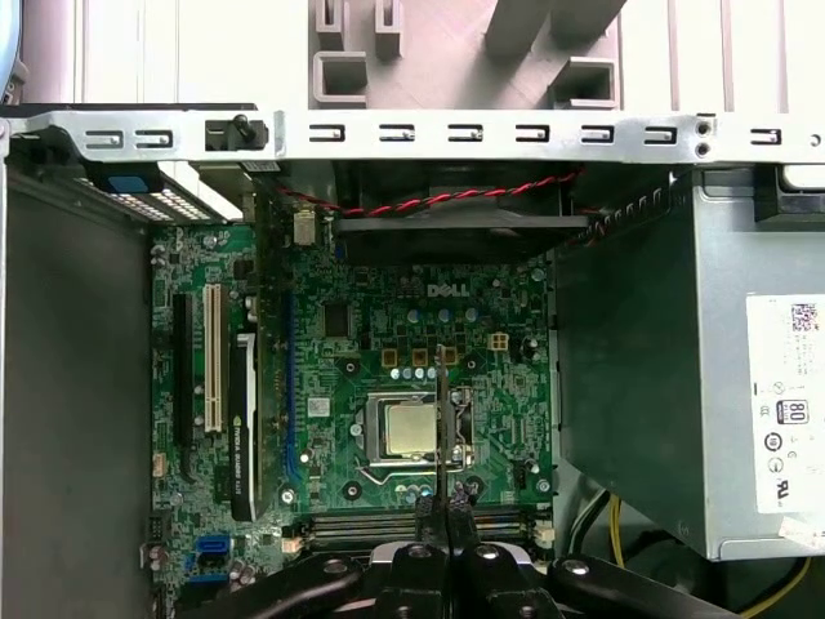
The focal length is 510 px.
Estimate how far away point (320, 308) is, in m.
0.314
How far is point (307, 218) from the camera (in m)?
0.289
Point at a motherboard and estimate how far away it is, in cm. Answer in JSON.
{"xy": [299, 357], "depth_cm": 31.2}
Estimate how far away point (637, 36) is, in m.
0.345
